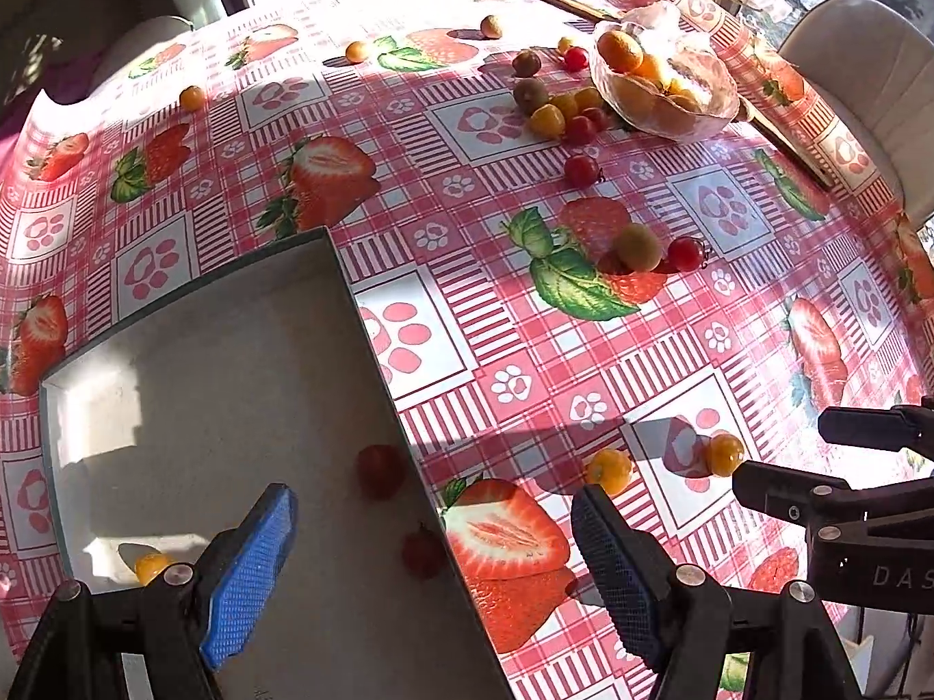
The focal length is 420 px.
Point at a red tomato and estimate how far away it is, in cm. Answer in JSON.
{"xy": [382, 469], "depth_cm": 17.7}
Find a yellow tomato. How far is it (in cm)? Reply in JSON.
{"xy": [610, 469], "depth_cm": 17.8}
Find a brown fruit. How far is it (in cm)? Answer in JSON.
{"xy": [636, 246], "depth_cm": 20.5}
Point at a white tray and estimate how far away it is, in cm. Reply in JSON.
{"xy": [367, 681], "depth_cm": 16.4}
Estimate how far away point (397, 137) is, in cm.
25.7
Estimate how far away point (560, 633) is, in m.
0.173
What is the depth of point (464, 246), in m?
0.230
